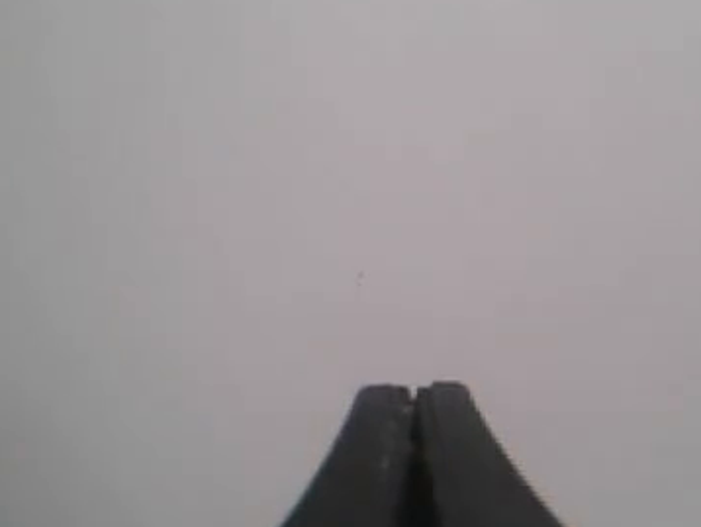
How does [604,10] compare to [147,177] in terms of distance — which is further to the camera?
[147,177]

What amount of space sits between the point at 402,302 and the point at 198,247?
0.13 m

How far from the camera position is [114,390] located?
24.85 inches

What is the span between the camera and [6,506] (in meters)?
0.65

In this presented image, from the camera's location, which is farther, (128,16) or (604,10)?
(128,16)

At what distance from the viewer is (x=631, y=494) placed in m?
0.58

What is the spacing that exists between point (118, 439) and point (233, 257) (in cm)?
13.7

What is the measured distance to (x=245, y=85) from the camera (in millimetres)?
606

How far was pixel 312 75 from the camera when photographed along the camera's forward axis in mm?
599

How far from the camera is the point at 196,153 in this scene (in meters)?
0.61

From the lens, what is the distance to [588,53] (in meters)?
0.57

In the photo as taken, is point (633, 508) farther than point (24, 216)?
No

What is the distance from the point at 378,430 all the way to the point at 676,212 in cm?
50.1

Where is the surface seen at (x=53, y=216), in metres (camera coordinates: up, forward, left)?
(0.031, 0.630, 0.189)

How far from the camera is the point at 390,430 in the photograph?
104 mm

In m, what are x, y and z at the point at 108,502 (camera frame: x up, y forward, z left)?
(-0.149, 0.635, 0.152)

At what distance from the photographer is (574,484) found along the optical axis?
0.59 metres

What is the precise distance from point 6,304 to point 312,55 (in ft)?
0.83

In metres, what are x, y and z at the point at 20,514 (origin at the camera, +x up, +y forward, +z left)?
(-0.158, 0.645, 0.209)

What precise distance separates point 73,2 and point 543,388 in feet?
1.25

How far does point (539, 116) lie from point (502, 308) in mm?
120
